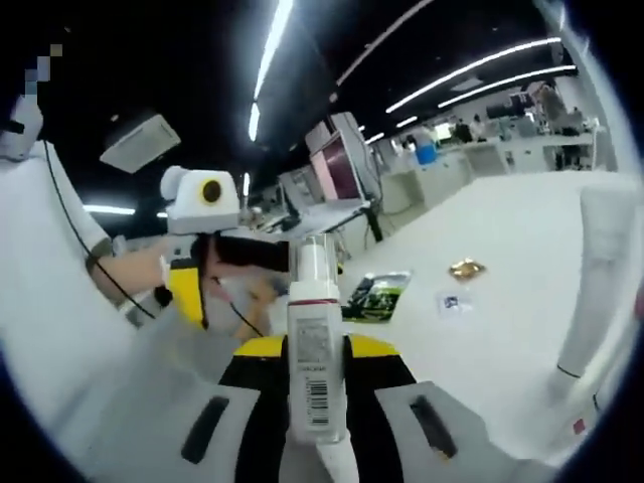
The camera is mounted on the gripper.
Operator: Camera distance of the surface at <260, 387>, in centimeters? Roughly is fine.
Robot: About 6 cm
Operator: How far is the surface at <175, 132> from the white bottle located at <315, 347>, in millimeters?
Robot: About 2987 mm
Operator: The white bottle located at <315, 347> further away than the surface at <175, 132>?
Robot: Nope
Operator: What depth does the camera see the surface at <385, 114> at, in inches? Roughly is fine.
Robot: About 163 in
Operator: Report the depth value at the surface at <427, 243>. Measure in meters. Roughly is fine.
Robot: About 0.52 m
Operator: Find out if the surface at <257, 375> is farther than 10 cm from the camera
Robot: Nope
